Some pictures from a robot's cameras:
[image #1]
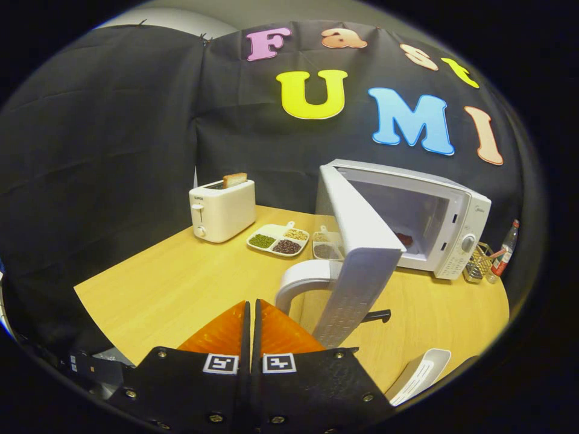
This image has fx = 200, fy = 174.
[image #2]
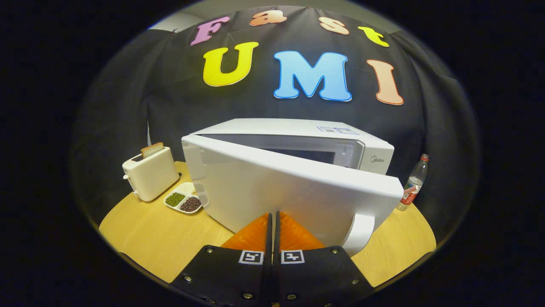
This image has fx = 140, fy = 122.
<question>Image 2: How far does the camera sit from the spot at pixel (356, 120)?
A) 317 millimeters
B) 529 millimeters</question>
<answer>B)</answer>
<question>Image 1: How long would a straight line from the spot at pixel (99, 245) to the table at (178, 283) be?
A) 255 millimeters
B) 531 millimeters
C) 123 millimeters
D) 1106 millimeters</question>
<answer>B)</answer>
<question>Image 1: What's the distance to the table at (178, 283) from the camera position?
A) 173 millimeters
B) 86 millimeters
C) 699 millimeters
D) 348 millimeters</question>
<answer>D)</answer>
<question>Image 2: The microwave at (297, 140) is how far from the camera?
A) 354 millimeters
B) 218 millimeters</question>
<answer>B)</answer>
